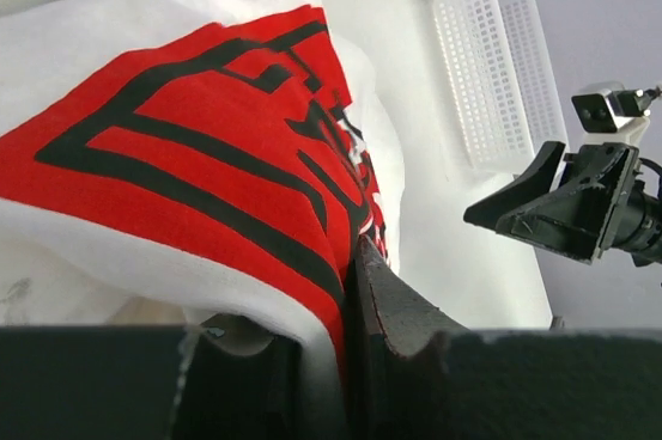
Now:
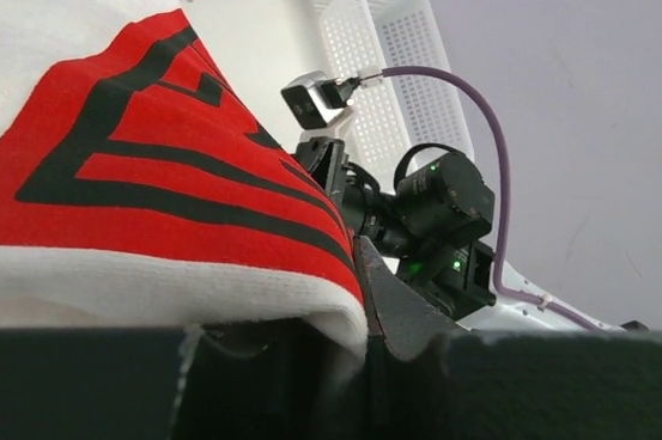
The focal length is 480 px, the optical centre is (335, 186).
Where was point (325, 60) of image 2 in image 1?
[437, 44]
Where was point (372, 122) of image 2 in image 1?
[486, 108]
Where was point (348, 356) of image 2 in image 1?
moved
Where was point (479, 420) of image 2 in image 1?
on the gripper
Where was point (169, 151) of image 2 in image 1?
moved
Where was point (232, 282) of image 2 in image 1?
moved
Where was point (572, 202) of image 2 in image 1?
out of view
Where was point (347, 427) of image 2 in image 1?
on the gripper
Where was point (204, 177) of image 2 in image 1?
moved
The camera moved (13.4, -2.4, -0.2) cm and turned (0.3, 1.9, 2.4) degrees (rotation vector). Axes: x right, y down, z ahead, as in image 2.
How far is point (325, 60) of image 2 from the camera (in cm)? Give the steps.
In image 1: (437, 44)
Lens distortion: small
With the camera's turn undone = (437, 44) rotated by (-0.3, -1.9, -2.4) degrees = (414, 44)
Parallax in x = 414 - 325 = 89 px
Pixels from centre = 414 - 335 = 79 px
Depth = (focal length * move right - pixels from centre * move ahead) / parallax = (480 * 13.4 - 79 * (-0.2)) / 89 = (6432 - (-15.8)) / 89 = 6447.8 / 89 = 72.4 cm
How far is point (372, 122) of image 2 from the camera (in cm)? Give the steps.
In image 1: (486, 108)
Lens distortion: small
With the camera's turn undone = (486, 108) rotated by (-0.3, -1.9, -2.4) degrees = (465, 105)
Parallax in x = 465 - 372 = 93 px
Pixels from centre = 465 - 335 = 130 px
Depth = (focal length * move right - pixels from centre * move ahead) / parallax = (480 * 13.4 - 130 * (-0.2)) / 93 = (6432 - (-26)) / 93 = 6458 / 93 = 69.4 cm
